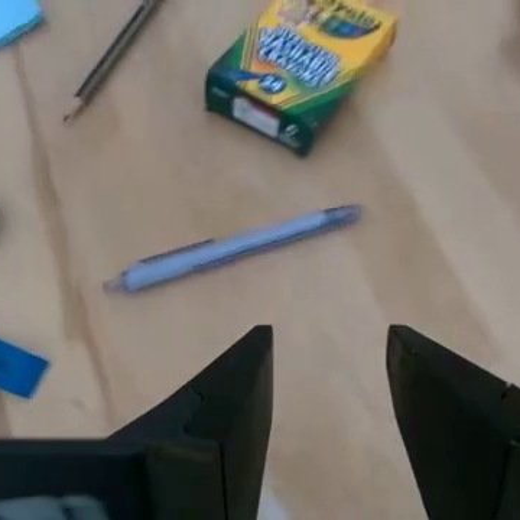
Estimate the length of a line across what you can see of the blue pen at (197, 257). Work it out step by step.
Physical span: about 14.2 cm
Endpoints: (105, 285), (359, 209)
Apparent span = sqrt((359 - 105)^2 + (285 - 209)^2) = 265 px
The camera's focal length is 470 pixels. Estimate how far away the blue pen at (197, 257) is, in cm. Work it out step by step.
Depth = focal length * physical span / apparent span = 470 * 14.2 / 265 = 25.2 cm
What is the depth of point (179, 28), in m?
0.313
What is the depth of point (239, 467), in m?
0.068
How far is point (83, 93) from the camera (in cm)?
28.8
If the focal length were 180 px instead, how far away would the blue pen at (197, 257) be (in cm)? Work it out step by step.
Depth = focal length * physical span / apparent span = 180 * 14.2 / 265 = 9.6 cm
